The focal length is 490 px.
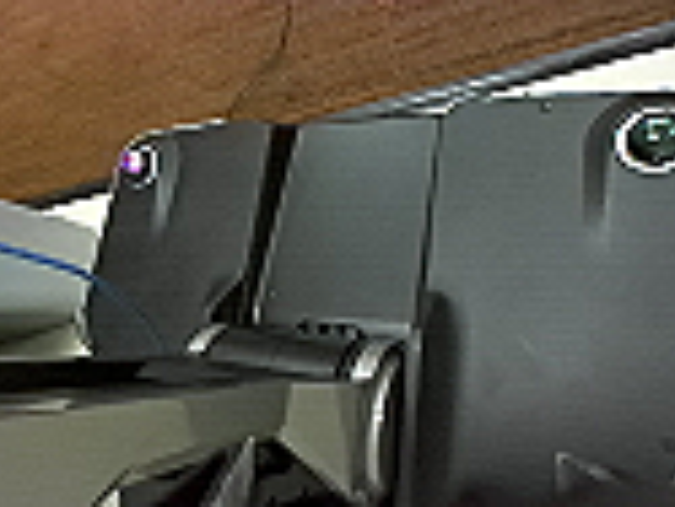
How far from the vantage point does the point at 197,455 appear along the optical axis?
20.4 centimetres

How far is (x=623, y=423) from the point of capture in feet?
1.215

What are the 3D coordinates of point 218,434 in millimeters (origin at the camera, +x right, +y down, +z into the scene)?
(-52, 79, 213)

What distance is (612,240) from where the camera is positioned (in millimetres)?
397

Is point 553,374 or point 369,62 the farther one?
point 369,62

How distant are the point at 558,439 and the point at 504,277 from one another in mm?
134

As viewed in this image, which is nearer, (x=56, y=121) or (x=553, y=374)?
(x=553, y=374)

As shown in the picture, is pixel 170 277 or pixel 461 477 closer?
pixel 461 477

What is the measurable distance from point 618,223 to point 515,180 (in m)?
0.089

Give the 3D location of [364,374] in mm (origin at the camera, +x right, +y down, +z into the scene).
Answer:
(19, 87, 350)

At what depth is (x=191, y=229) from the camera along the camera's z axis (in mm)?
558

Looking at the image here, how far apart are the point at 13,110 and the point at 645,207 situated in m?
1.362

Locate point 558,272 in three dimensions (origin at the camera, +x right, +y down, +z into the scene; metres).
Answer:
(0.185, 0.016, 0.406)

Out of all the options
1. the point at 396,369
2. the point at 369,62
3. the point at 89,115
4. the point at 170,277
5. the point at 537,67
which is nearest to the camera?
the point at 396,369

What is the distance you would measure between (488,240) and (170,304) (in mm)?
349

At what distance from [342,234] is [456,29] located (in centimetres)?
41.9

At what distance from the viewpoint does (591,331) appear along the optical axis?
0.391 m

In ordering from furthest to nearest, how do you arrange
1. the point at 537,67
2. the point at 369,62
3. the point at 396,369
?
the point at 369,62, the point at 537,67, the point at 396,369

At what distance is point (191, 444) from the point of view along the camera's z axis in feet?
0.653

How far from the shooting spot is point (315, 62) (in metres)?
0.844

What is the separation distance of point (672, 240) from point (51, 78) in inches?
50.43

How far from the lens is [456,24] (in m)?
0.731

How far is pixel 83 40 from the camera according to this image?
1.107 metres
